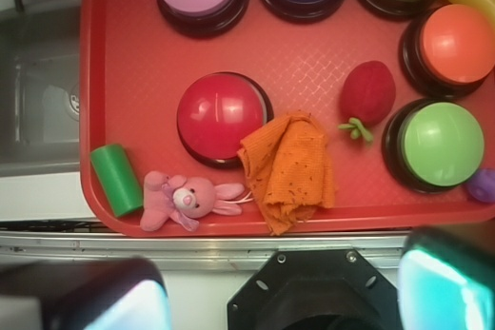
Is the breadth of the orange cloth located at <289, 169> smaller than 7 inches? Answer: yes
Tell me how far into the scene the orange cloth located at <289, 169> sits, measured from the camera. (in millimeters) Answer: around 244 millimeters
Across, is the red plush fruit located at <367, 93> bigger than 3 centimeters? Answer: yes
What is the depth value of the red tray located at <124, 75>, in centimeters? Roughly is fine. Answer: around 29 centimeters
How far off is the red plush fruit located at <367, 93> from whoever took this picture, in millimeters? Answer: around 247 millimeters
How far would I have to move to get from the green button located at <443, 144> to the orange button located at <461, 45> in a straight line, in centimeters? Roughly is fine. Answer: around 9 centimeters
